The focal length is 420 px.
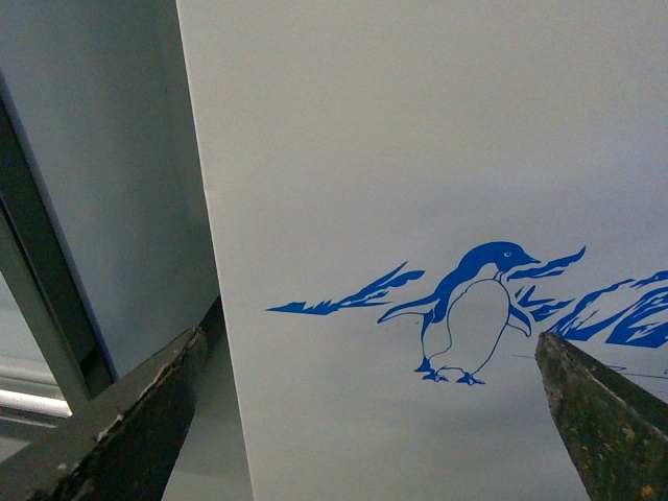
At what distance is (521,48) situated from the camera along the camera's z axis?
0.20m

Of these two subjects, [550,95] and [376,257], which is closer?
[550,95]

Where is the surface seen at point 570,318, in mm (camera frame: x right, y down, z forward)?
(161, 42, 282)

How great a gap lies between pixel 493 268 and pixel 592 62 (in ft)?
0.41

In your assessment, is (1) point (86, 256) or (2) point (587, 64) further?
(1) point (86, 256)

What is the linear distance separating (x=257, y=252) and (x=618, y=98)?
0.732ft

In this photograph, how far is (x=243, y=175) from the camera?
253 mm

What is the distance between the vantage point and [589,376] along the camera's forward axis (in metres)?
0.08

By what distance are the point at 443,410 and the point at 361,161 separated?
22.5cm

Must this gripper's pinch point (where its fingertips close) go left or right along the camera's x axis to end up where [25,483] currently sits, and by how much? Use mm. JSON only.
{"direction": "left", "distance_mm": 50}

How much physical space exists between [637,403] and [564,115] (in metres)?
0.18

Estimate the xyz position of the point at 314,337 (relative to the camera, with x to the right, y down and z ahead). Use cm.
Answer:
(-1.5, 6.3, 32.4)

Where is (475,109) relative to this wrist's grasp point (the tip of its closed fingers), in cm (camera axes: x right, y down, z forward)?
(6.4, -9.8, 11.3)

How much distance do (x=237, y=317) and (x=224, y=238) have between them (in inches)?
2.90

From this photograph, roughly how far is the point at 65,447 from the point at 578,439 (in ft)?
0.31

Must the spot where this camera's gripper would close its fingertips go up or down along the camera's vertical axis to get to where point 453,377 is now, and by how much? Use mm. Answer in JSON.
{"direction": "down", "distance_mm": 73}

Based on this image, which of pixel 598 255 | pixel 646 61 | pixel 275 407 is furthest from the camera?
pixel 275 407

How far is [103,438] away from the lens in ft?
0.21

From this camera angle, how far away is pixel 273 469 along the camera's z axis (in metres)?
0.43

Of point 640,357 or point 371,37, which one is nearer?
point 371,37

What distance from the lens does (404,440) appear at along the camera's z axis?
0.37 metres

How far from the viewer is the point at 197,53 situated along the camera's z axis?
0.22 m

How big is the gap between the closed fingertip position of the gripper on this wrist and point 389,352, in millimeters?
227

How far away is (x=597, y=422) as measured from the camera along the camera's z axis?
7.9cm

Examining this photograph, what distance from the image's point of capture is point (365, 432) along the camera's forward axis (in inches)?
14.70

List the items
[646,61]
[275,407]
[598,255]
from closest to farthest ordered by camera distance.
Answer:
[646,61]
[598,255]
[275,407]

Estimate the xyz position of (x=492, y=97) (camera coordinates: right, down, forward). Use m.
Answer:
(0.081, -0.081, 0.211)
